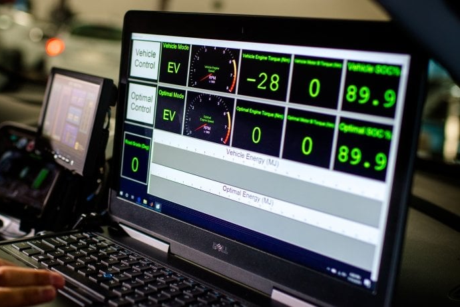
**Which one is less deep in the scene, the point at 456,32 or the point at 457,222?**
The point at 456,32 is nearer.

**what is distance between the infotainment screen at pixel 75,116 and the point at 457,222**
The distance is about 0.67 m.

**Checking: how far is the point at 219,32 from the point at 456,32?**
It's about 0.34 m.

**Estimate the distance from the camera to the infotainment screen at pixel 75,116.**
I'd estimate 1.55 m.

